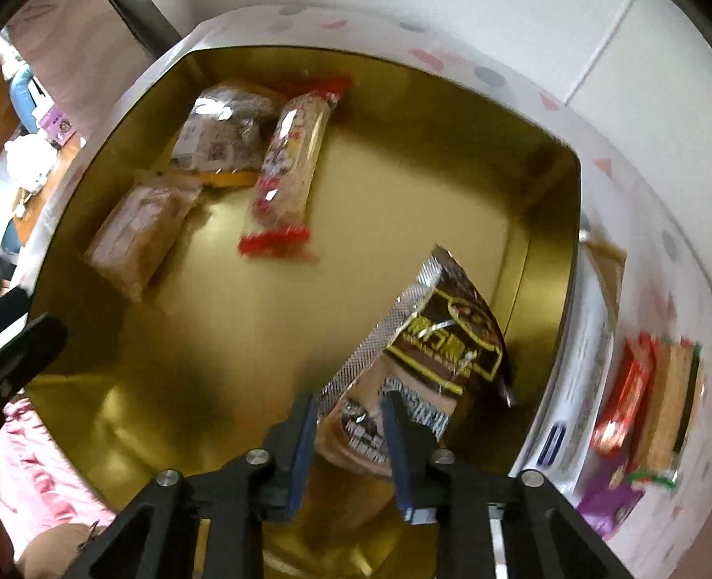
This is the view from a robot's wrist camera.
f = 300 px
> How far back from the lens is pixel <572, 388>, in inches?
5.5 inches
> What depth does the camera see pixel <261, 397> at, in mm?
143 millimeters
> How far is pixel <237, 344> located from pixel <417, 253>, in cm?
10.9 centimeters
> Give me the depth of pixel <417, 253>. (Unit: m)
0.159 meters
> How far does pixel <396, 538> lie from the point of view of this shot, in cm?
12.4 centimeters
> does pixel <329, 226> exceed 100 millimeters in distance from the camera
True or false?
true
